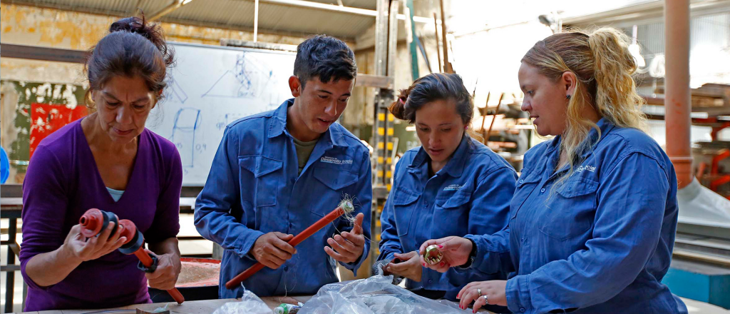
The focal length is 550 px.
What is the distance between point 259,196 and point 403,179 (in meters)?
0.58

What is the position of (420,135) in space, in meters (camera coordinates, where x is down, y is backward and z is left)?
(-0.08, -2.02, -0.20)

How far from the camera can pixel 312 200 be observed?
6.12 feet

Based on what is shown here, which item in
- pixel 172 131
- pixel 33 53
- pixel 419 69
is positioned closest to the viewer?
pixel 33 53

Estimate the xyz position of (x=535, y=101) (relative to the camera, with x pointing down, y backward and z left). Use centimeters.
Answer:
(-15, -153, -47)

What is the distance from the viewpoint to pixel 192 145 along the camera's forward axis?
4.29m

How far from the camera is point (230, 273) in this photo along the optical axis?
1.83 m

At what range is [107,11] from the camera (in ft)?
28.3

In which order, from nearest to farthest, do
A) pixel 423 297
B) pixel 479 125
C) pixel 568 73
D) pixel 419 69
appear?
pixel 568 73 < pixel 423 297 < pixel 479 125 < pixel 419 69

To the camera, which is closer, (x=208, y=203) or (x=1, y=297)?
(x=208, y=203)

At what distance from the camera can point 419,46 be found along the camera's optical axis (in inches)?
257

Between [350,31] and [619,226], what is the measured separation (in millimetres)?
10031

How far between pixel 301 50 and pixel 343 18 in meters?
8.88

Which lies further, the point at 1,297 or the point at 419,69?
the point at 419,69

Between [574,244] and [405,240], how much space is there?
29.3 inches

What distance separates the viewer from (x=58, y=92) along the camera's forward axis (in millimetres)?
8047

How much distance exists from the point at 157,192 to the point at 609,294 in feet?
4.15

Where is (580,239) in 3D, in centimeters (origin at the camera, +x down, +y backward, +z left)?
(21, -137, -54)

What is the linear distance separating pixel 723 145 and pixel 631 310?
15.3 feet

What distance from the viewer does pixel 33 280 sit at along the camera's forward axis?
141 cm

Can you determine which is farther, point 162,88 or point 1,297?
point 1,297

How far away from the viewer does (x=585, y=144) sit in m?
1.45

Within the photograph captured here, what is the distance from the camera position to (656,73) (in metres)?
6.24
